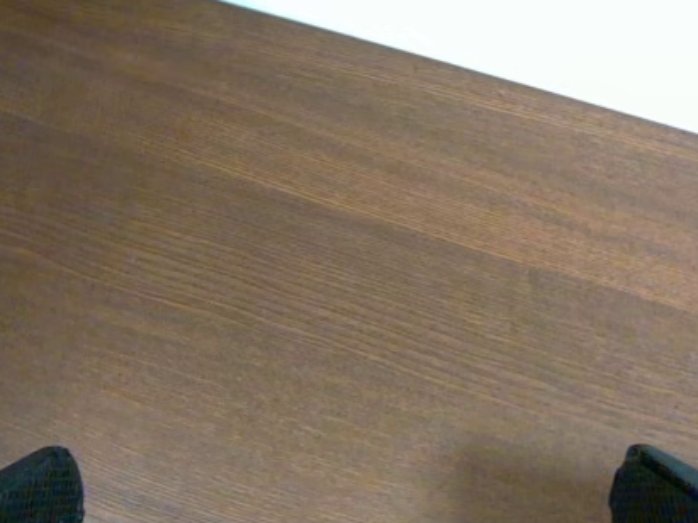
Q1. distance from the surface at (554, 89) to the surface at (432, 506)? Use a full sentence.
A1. As the crow flies, the surface at (554, 89) to the surface at (432, 506) is 13.3 inches.

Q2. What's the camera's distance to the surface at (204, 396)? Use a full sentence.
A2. In this image, the depth of the surface at (204, 396) is roughly 15.1 inches.

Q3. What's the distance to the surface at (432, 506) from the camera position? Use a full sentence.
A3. The surface at (432, 506) is at a depth of 14.4 inches.

